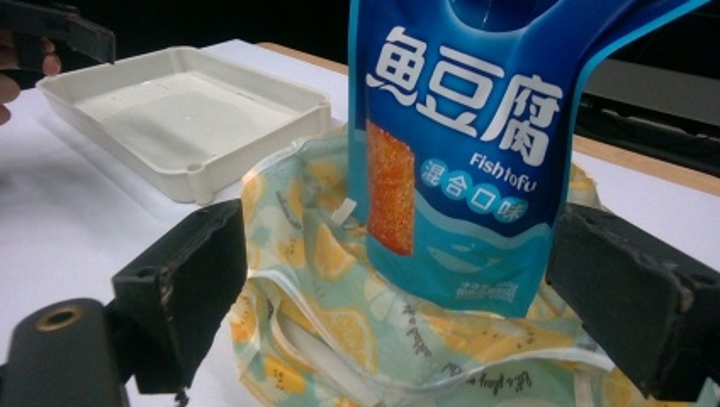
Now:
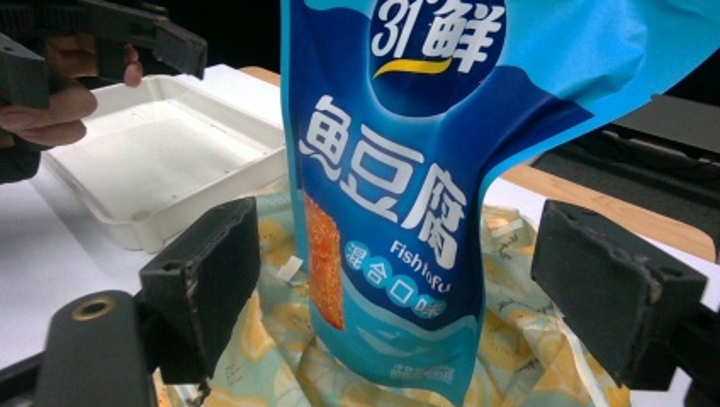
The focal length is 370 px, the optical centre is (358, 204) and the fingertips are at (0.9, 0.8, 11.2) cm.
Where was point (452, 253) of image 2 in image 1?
[542, 149]
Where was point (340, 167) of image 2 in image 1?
[415, 91]
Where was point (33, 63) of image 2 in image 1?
out of view
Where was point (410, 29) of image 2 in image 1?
out of view
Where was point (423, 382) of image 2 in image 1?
[484, 303]
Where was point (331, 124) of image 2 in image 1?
[403, 54]
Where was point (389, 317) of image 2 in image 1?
[466, 228]
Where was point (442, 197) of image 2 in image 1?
[530, 100]
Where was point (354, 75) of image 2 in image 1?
[428, 2]
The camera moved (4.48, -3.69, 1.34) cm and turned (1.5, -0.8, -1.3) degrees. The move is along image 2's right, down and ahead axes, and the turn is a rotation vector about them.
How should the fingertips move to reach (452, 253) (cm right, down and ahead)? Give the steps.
Same point in image 1: (542, 149)
Lens distortion: small
Without the rotation = (542, 149) rotated by (-1.5, 0.8, 1.3) degrees = (549, 163)
Shift in x = 549 - 452 = 97 px
Pixels from centre = 549 - 358 = 191 px
Depth = (focal length * move right - pixels from centre * move ahead) / shift = (370 * 4.48 - 191 * 1.34) / 97 = (1657.6 - 255.94) / 97 = 1401.66 / 97 = 14.5 cm
Right of the camera = (x - centre x) * depth / focal length = (452 - 358) * 14.5 / 370 = 3.7 cm
Down from the camera = (y - centre y) * depth / focal length = (253 - 204) * 14.5 / 370 = 1.9 cm
Offset = (right, down, depth) - fingertips = (3.7, 1.9, 14.5) - (0.9, 0.8, 11.2) = (2.8, 1.1, 3.3) cm
Would closing now pinch that exact spot? no
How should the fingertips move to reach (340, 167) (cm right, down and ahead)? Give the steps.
Same point in image 1: (415, 91)
Lens distortion: small
Without the rotation = (415, 91) rotated by (-1.5, 0.8, 1.3) degrees = (422, 103)
Shift in x = 422 - 340 = 82 px
Pixels from centre = 422 - 358 = 64 px
Depth = (focal length * move right - pixels from centre * move ahead) / shift = (370 * 4.48 - 64 * 1.34) / 82 = (1657.6 - 85.76) / 82 = 1571.84 / 82 = 19.2 cm
Right of the camera = (x - centre x) * depth / focal length = (340 - 358) * 19.2 / 370 = -0.9 cm
Down from the camera = (y - centre y) * depth / focal length = (167 - 204) * 19.2 / 370 = -1.9 cm
Offset = (right, down, depth) - fingertips = (-0.9, -1.9, 19.2) - (0.9, 0.8, 11.2) = (-1.8, -2.7, 8.0) cm
Would closing now pinch that exact spot? no
